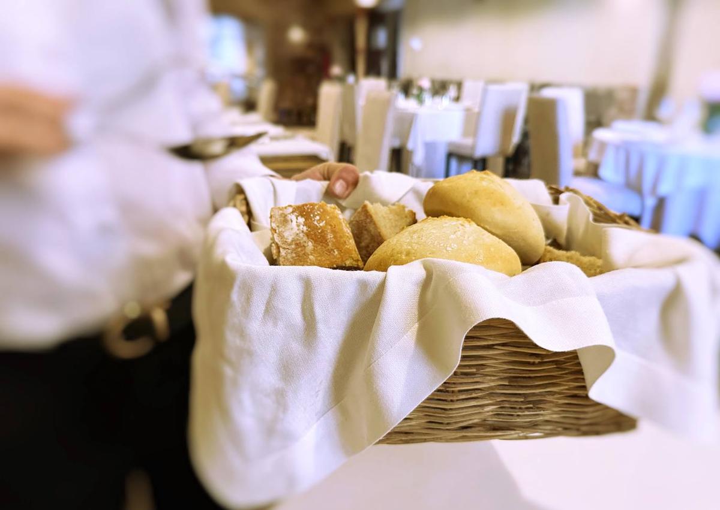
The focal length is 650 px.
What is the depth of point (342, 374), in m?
0.42
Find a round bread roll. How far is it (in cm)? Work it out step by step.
Pixel: (446, 246)
Edges: (379, 246), (516, 253)
Apparent span = √((516 − 379)² + (253 − 246)²) = 137 px
Actual span ≈ 9.7 cm
Distance from the camera = focal length × actual span ÷ apparent span = 650 × 9.7 ÷ 137 = 46.0 cm
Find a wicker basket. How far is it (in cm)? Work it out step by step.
Pixel: (509, 382)
Edges: (379, 442), (581, 376)
Apparent span = √((581 − 379)² + (442 − 376)²) = 213 px
Actual span ≈ 13.8 cm
Distance from the camera = focal length × actual span ÷ apparent span = 650 × 13.8 ÷ 213 = 42.1 cm
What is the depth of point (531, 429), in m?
0.44
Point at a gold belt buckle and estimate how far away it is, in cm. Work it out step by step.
Pixel: (141, 342)
Edges: (105, 349), (169, 305)
Apparent span = √((169 − 105)² + (349 − 305)²) = 78 px
Actual span ≈ 7.1 cm
Distance from the camera = focal length × actual span ÷ apparent span = 650 × 7.1 ÷ 78 = 59.2 cm
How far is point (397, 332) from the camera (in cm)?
40.5
